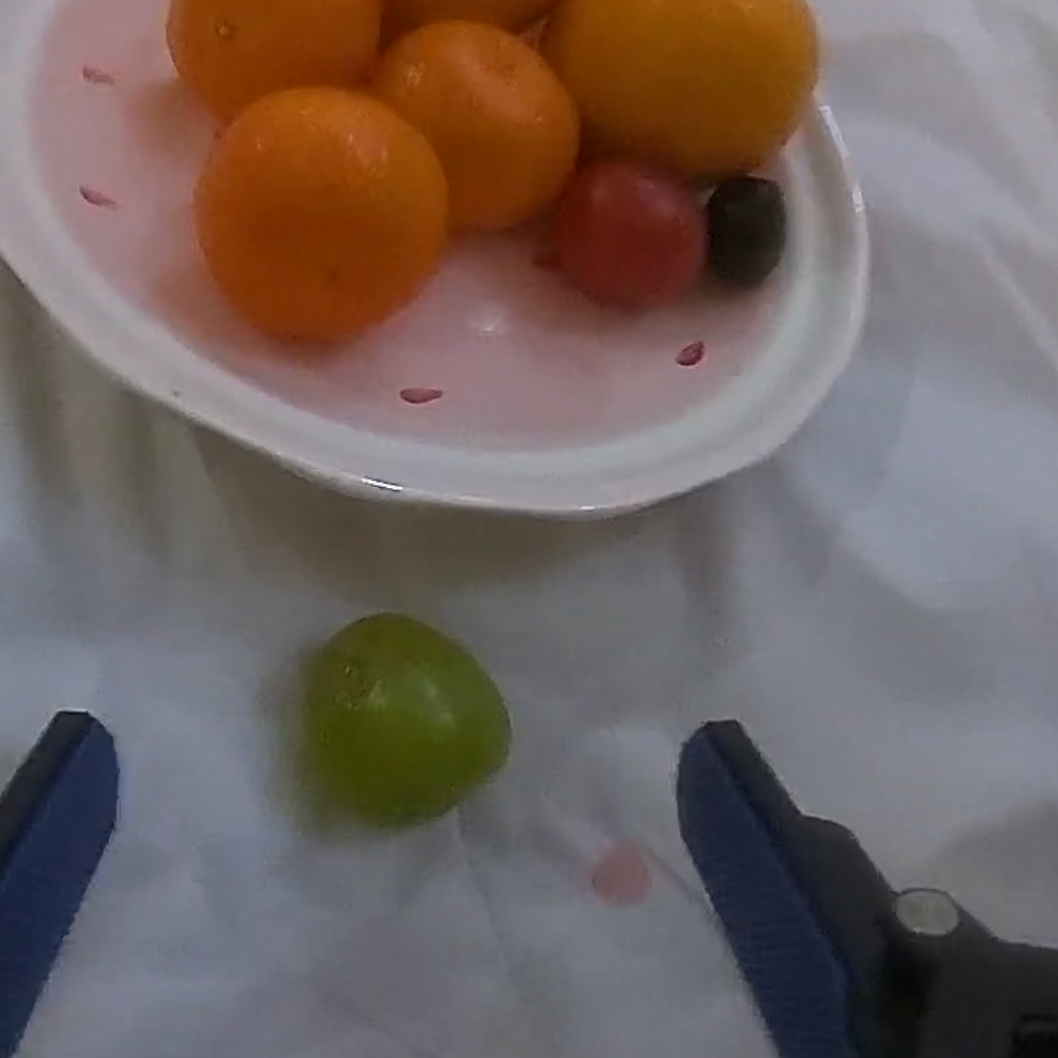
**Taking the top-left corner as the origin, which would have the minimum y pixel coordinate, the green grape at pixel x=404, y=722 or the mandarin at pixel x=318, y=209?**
the mandarin

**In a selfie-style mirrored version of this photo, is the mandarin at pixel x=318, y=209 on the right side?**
yes

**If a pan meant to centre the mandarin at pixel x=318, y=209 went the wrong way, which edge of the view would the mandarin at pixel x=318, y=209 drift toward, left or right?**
left

